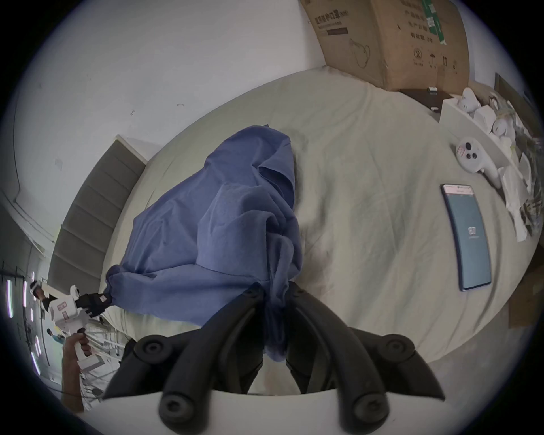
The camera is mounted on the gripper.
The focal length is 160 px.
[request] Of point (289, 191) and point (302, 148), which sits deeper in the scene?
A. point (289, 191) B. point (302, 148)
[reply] B.
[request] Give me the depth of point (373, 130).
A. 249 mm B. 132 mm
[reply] A.
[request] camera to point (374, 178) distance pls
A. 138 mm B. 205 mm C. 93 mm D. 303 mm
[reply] B.
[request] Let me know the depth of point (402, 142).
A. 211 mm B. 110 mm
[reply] A.
